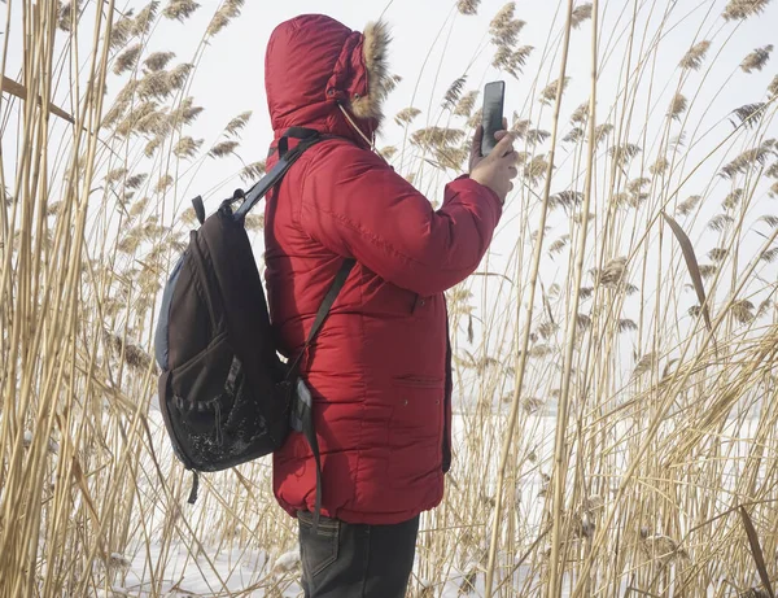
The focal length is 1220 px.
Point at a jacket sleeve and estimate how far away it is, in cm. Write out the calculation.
Location: (396, 219)
Edges: (302, 186), (484, 253)
Size in pixels = √((484 - 302)² + (253 - 186)²) = 194 px
Actual size ≈ 34.2 cm
Distance from the camera = focal length · actual size / size in pixels = 1220 · 34.2 / 194 = 215.1 cm
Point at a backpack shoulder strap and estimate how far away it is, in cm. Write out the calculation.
Location: (305, 397)
Edges: (315, 527), (346, 260)
Size in pixels = √((346 - 315)² + (527 - 260)²) = 269 px
Actual size ≈ 48.2 cm
Distance from the camera = focal length · actual size / size in pixels = 1220 · 48.2 / 269 = 218.6 cm
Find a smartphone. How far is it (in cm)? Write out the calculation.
Location: (492, 113)
Edges: (486, 155), (497, 81)
Size in pixels = √((497 - 486)² + (155 - 81)²) = 75 px
Actual size ≈ 14.2 cm
Distance from the camera = focal length · actual size / size in pixels = 1220 · 14.2 / 75 = 231.0 cm
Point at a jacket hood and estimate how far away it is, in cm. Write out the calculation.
Location: (327, 75)
Edges: (265, 66), (389, 86)
Size in pixels = √((389 - 265)² + (86 - 66)²) = 126 px
Actual size ≈ 24.0 cm
Distance from the camera = focal length · actual size / size in pixels = 1220 · 24.0 / 126 = 232.4 cm
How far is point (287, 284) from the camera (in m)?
2.291
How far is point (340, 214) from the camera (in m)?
2.146
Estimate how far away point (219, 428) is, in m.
2.196
